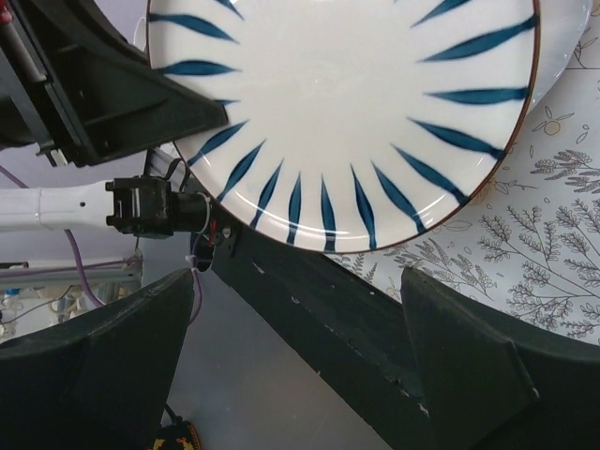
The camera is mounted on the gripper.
Comparing how far the spot at column 504, row 207 and the spot at column 259, row 287 are from the camera, the farther is the spot at column 259, row 287.
Checking the spot at column 479, row 332 against the spot at column 354, row 371, the farther from the camera turns out to be the spot at column 354, row 371.
Seen from the camera, the spot at column 343, row 52 lies at a depth of nineteen centimetres.
